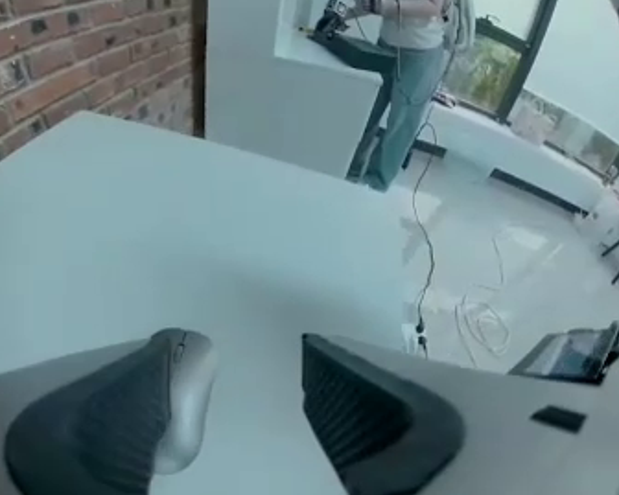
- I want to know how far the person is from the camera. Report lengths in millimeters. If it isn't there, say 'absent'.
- 903mm
